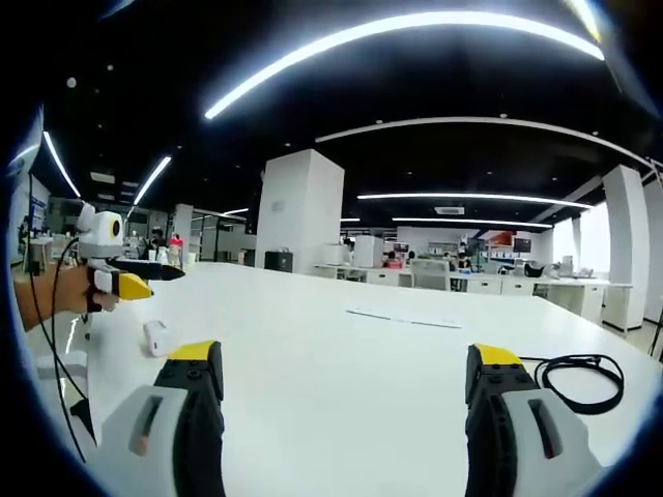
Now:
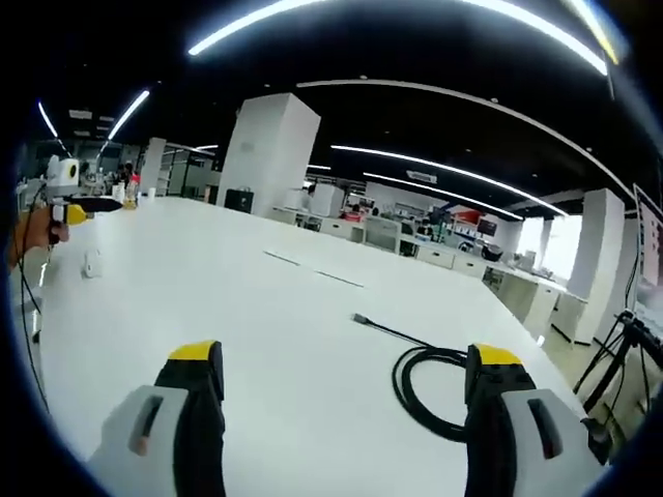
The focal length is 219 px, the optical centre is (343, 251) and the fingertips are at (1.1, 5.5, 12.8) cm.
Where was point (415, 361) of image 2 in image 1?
[547, 372]
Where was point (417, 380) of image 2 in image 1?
[555, 386]
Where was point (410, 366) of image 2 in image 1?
[546, 377]
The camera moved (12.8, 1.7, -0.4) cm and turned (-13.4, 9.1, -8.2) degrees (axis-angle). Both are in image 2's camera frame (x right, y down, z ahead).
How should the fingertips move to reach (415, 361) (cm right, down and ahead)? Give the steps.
Match in image 1: (547, 372)
Lens distortion: too large to triangulate
Depth ~ 23.1 cm
Right of the camera ~ 8.7 cm
Down from the camera ~ 13.3 cm
From the fingertips = (right, down, depth) - fingertips = (8.7, 13.3, 23.1) - (1.1, 5.5, 12.8) = (7.6, 7.8, 10.3) cm
Is that point where the fingertips would close? no
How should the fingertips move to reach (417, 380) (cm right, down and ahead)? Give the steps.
Match in image 1: (555, 386)
Lens distortion: too large to triangulate
Depth ~ 20.5 cm
Right of the camera ~ 8.3 cm
Down from the camera ~ 14.5 cm
From the fingertips = (right, down, depth) - fingertips = (8.3, 14.5, 20.5) - (1.1, 5.5, 12.8) = (7.2, 9.0, 7.7) cm
Is that point where the fingertips would close? no
